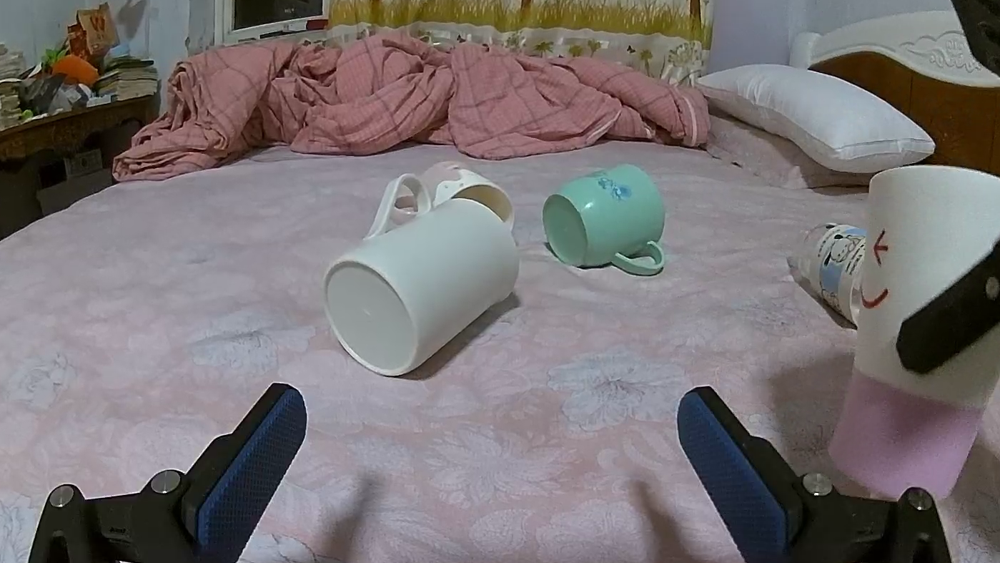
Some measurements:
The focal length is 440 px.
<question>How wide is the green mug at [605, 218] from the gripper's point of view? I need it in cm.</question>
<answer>12 centimeters</answer>
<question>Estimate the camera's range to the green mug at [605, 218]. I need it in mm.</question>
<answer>376 millimeters</answer>
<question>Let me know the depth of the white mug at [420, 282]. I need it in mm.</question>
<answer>229 millimeters</answer>
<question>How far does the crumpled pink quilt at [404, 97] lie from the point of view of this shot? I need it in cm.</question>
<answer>95 centimeters</answer>
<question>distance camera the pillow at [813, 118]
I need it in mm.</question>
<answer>699 millimeters</answer>
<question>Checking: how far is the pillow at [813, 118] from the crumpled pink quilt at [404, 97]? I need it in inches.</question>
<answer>36 inches</answer>
